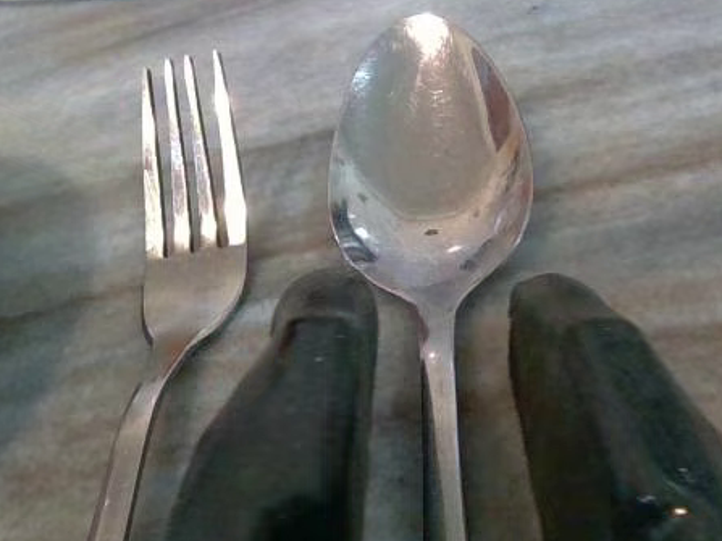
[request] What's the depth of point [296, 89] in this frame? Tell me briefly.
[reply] Approximately 6.9 in.
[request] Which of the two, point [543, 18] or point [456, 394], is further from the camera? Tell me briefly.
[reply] Probably point [543, 18].
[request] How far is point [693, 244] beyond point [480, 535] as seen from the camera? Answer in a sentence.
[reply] That's about 0.8 in.
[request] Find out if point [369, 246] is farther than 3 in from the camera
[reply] Yes.
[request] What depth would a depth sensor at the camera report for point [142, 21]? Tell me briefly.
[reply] Looks like 9.6 in.
